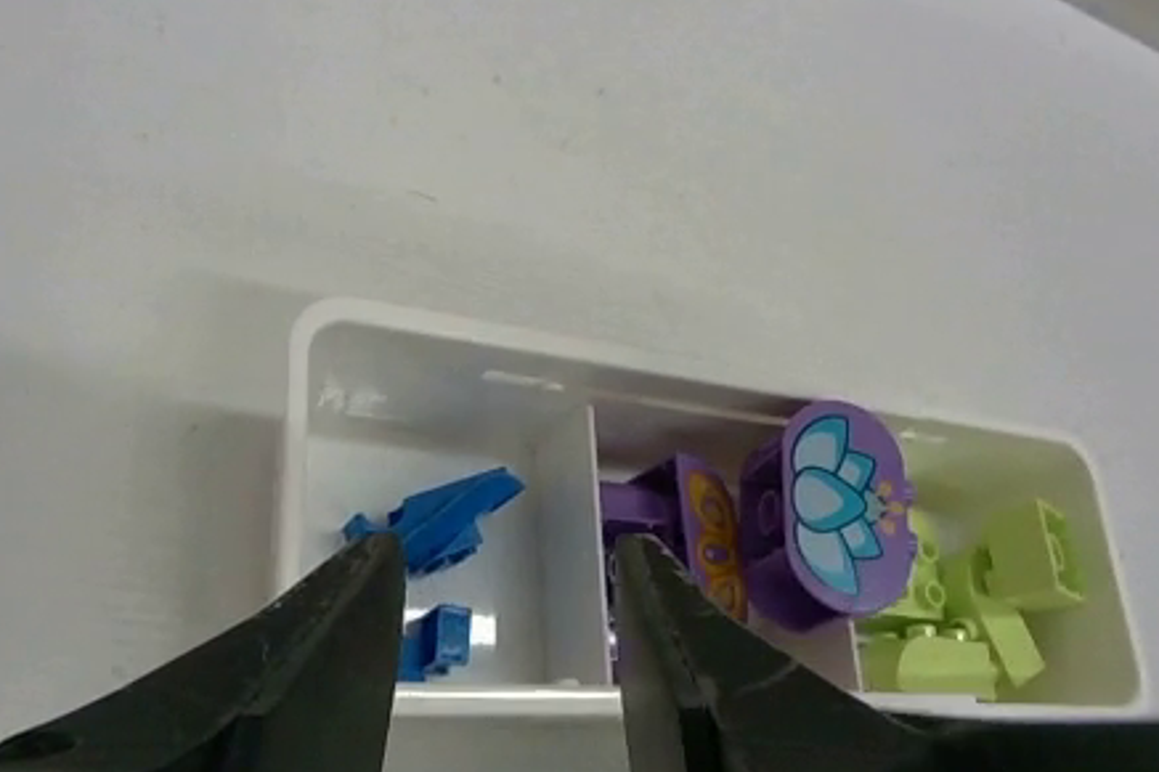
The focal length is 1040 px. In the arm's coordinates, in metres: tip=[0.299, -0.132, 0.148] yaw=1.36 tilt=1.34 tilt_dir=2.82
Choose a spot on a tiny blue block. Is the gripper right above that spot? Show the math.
Tiny blue block: pixel (436, 526)
Going straight down, the gripper lands at: (298, 717)
Error right in the picture: about 0.027 m
Error up in the picture: about 0.049 m
Picture right, in the arm's axes = (cos(yaw), sin(yaw)) = (cos(1.36), sin(1.36)) = (0.209, 0.978)
Picture up, in the arm's axes = (-sin(yaw), cos(yaw)) = (-0.978, 0.209)
Move = error right * picture right + error up * picture up = 0.027 * (0.209, 0.978) + 0.049 * (-0.978, 0.209) = (-0.042, 0.037) m
Goal = tip + move = (0.299, -0.132) + (-0.042, 0.037) = (0.257, -0.095) m
Length of the move = sqrt((-0.042)^2 + 0.037^2) = 0.056 m
Lined up (within 0.02 m)? 0.056 >= 0.02, so no
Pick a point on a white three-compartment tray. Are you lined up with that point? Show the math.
White three-compartment tray: pixel (407, 401)
Going straight down, the gripper lands at: (298, 717)
Error right in the picture: about 0.016 m
Error up in the picture: about 0.083 m
Picture right, in the arm's axes = (cos(yaw), sin(yaw)) = (cos(1.36), sin(1.36)) = (0.209, 0.978)
Picture up, in the arm's axes = (-sin(yaw), cos(yaw)) = (-0.978, 0.209)
Move = error right * picture right + error up * picture up = 0.016 * (0.209, 0.978) + 0.083 * (-0.978, 0.209) = (-0.078, 0.033) m
Goal = tip + move = (0.299, -0.132) + (-0.078, 0.033) = (0.221, -0.099) m
Length of the move = sqrt((-0.078)^2 + 0.033^2) = 0.085 m
Lined up (within 0.02 m)? 0.085 >= 0.02, so no
